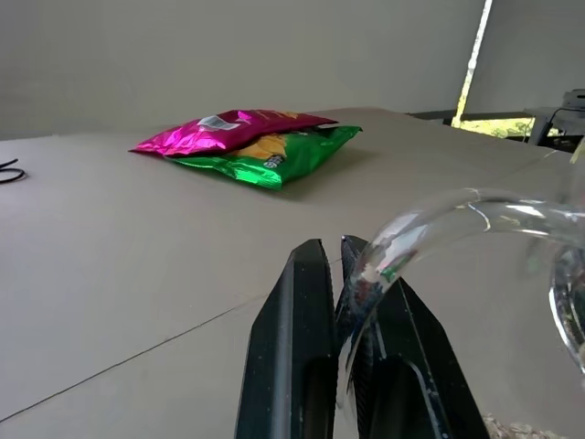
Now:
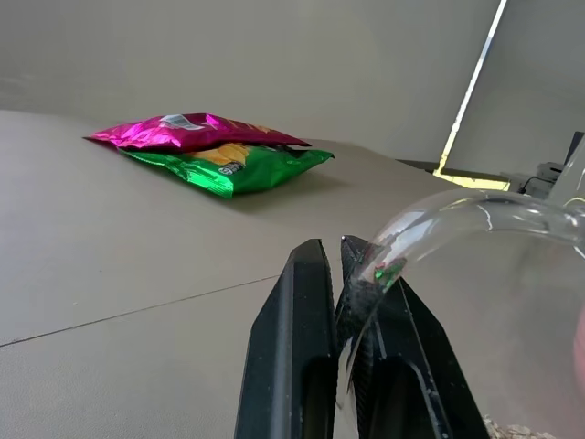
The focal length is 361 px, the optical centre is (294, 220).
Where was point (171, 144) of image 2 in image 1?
[217, 147]
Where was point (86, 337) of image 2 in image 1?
[212, 333]
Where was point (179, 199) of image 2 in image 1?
[235, 198]
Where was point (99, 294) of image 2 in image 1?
[206, 297]
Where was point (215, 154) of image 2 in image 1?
[256, 149]
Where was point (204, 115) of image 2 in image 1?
[236, 112]
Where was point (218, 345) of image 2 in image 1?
hidden
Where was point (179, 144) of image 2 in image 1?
[224, 147]
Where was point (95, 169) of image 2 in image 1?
[153, 181]
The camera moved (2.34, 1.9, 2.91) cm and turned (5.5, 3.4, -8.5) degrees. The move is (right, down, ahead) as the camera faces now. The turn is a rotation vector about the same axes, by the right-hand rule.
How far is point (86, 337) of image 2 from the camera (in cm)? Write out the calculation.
In image 1: (212, 333)
Lens distortion: small
Without the rotation = (212, 333) rotated by (-5.5, -3.4, 8.5) degrees = (167, 359)
Disparity in x = 167 - 86 = 81 px
Pixels from centre = 167 - 294 = -127 px
Depth = (focal length * move right - pixels from centre * move ahead) / disparity = (361 * 2.34 - (-127) * 2.91) / 81 = (844.74 - (-369.57)) / 81 = 1214.31 / 81 = 15.0 cm
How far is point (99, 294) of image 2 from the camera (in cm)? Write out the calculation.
In image 1: (206, 297)
Lens distortion: small
Without the rotation = (206, 297) rotated by (-5.5, -3.4, 8.5) degrees = (167, 319)
Disparity in x = 167 - 99 = 68 px
Pixels from centre = 167 - 294 = -127 px
Depth = (focal length * move right - pixels from centre * move ahead) / disparity = (361 * 2.34 - (-127) * 2.91) / 68 = (844.74 - (-369.57)) / 68 = 1214.31 / 68 = 17.9 cm
